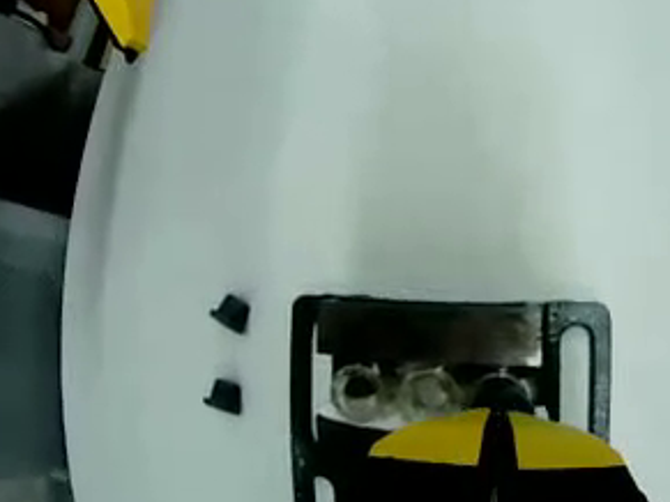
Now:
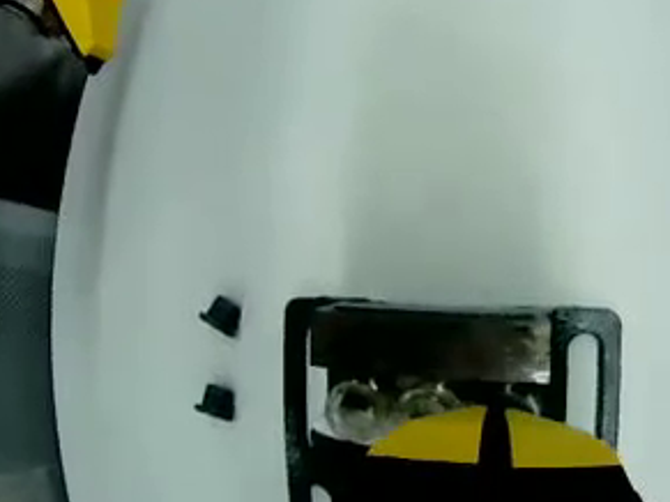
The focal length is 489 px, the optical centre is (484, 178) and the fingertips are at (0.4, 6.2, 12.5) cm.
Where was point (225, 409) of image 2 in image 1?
[232, 403]
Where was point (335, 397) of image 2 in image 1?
[339, 380]
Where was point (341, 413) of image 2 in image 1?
[346, 397]
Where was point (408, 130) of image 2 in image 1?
[406, 136]
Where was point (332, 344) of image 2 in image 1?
[337, 332]
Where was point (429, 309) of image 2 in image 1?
[427, 301]
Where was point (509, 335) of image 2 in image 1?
[502, 320]
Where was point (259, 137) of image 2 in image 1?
[264, 144]
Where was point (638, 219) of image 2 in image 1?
[626, 218]
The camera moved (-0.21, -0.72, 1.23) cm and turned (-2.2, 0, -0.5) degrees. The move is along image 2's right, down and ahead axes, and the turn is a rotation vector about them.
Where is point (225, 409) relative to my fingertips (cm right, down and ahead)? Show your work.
Match in image 1: (232, 403)
Lens distortion: too large to triangulate
Depth by eye ≈ 17.7 cm
Right of the camera ≈ -11.5 cm
Down from the camera ≈ 10.2 cm
From the fingertips = (right, down, depth) - fingertips = (-11.5, 10.2, 17.7) - (0.4, 6.2, 12.5) = (-11.9, 4.0, 5.2) cm
Would the fingertips close on that exact spot? no
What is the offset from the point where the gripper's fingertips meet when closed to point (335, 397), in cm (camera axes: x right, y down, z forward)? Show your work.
Match in image 1: (339, 380)
Lens distortion: too large to triangulate
Depth by eye ≈ 13.5 cm
Right of the camera ≈ -4.6 cm
Down from the camera ≈ 6.7 cm
From the fingertips = (right, down, depth) - fingertips = (-4.6, 6.7, 13.5) - (0.4, 6.2, 12.5) = (-5.0, 0.5, 1.0) cm
Would the fingertips close on that exact spot? no
